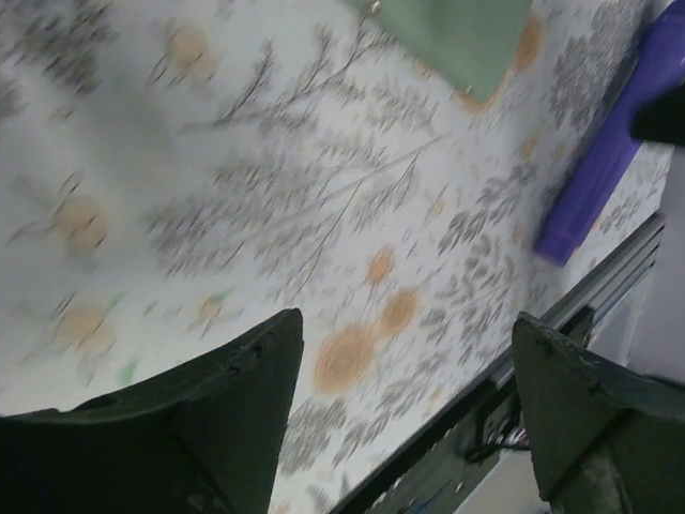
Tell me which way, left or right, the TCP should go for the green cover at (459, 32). right
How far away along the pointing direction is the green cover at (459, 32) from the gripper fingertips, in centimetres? 14.2
